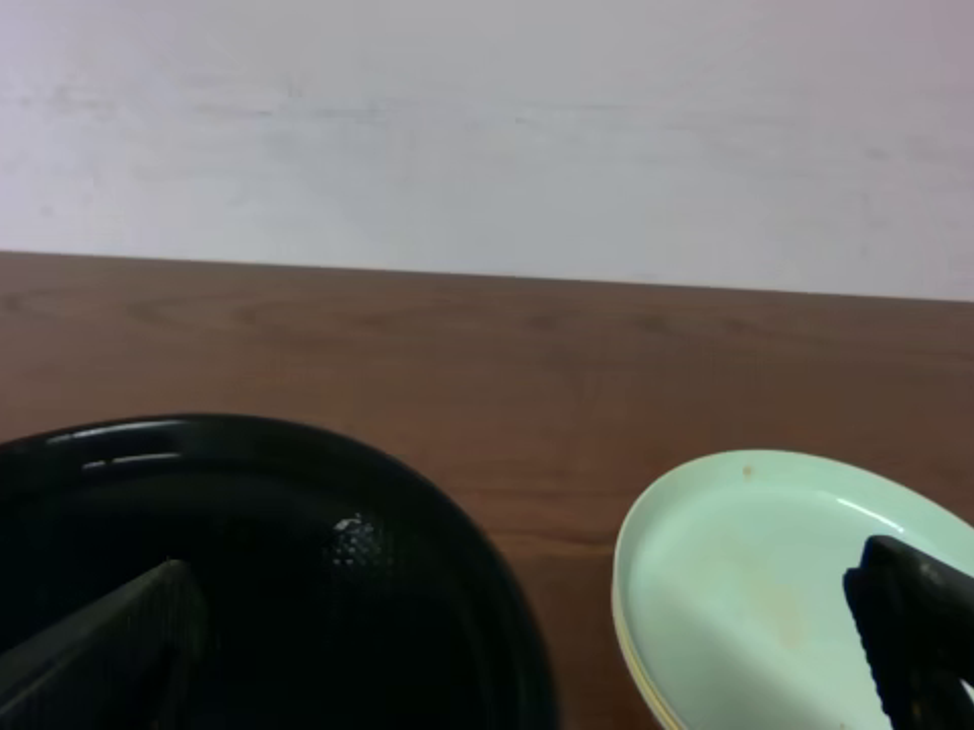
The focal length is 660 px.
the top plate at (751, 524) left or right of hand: right
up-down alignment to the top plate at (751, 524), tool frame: down 14 centimeters
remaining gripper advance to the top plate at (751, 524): 20 centimeters
